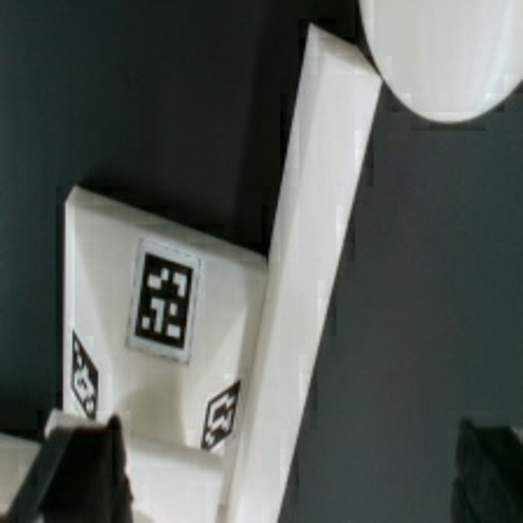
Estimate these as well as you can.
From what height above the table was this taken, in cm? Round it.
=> It's 15 centimeters up.
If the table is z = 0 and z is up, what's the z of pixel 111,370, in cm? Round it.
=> Its height is 3 centimeters.
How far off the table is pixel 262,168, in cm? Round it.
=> It's 0 centimeters up.
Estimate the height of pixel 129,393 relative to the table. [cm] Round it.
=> Its height is 3 centimeters.
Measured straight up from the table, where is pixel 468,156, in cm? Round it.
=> It's 0 centimeters up.
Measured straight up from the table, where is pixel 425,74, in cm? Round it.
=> Its height is 4 centimeters.
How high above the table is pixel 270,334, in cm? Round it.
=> It's 3 centimeters up.
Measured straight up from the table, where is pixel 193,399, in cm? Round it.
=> Its height is 3 centimeters.
